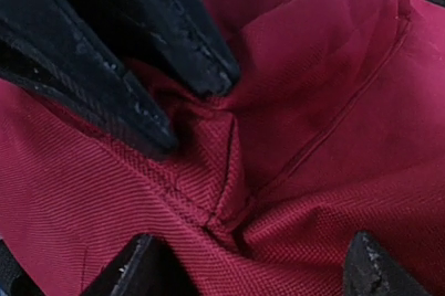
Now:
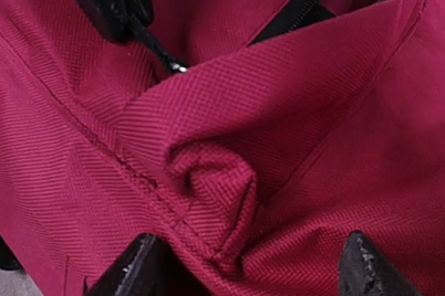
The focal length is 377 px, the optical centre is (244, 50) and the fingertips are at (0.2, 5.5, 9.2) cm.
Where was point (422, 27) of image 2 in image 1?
[408, 40]
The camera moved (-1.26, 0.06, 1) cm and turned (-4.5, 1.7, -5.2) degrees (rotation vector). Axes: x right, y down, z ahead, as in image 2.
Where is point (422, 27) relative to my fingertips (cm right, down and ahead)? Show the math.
Match in image 1: (408, 40)
Lens distortion: too large to triangulate
Estimated depth ≈ 21.6 cm
Right of the camera ≈ 11.0 cm
Down from the camera ≈ -1.5 cm
Offset = (right, down, depth) − fingertips = (11.0, -1.5, 21.6) − (0.2, 5.5, 9.2) = (10.8, -7.0, 12.4) cm
Between the fingers? no
